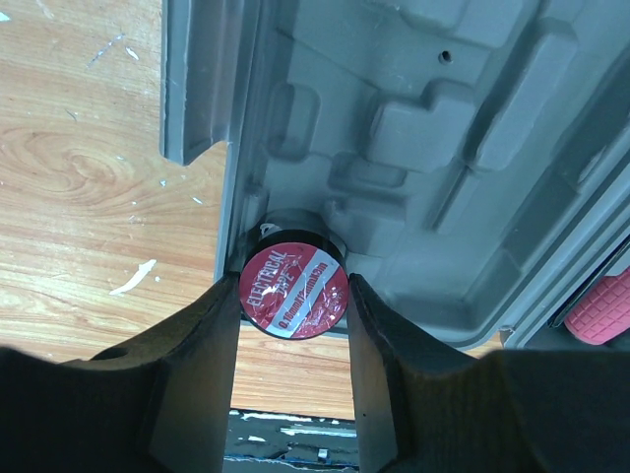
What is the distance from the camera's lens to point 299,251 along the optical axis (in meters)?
0.132

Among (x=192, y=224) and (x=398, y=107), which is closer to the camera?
(x=398, y=107)

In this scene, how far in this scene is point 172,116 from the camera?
0.285 ft

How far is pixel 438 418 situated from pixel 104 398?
4.5 centimetres

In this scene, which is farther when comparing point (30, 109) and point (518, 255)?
point (518, 255)

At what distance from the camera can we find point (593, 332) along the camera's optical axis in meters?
0.171

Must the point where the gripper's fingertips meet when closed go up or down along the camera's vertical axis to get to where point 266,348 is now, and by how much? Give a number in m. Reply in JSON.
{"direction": "down", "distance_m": 0.043}

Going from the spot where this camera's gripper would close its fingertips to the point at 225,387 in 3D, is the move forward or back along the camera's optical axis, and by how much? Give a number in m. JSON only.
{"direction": "back", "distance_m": 0.032}

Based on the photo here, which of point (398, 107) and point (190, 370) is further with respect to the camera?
point (398, 107)

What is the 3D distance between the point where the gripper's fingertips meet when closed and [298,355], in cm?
8.3

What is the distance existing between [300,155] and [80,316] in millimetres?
146

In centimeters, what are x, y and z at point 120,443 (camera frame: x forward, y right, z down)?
(5.8, -2.9, 3.2)

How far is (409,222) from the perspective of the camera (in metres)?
0.146

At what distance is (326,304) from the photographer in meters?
0.141

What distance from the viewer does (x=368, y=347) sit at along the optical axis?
0.096 metres

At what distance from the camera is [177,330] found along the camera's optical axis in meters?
0.090

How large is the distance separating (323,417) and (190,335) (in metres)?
0.206

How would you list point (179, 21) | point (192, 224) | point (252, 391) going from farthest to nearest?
point (252, 391) → point (192, 224) → point (179, 21)

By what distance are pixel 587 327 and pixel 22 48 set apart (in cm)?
24.0

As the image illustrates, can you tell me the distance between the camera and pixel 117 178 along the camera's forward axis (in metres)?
0.143

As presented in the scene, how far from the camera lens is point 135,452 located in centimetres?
6.3

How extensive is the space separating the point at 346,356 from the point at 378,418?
137 mm

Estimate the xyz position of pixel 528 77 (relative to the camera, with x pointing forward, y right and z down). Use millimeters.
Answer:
(108, 62, -45)

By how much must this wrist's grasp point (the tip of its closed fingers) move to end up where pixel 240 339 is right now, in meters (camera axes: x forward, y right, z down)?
(0.057, -0.032, 0.037)

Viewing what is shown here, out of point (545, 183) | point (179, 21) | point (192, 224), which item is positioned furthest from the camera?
point (192, 224)

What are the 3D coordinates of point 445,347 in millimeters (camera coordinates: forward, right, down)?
(81, 28, 24)

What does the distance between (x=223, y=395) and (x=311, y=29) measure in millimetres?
108
